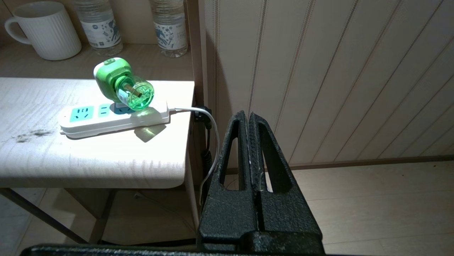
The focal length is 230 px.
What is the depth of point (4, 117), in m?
0.413
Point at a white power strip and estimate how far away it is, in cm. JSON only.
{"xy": [86, 120], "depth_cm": 36.6}
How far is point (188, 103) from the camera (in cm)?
44.8
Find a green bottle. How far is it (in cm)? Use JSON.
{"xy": [126, 89], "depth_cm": 33.2}
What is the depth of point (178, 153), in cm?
37.5
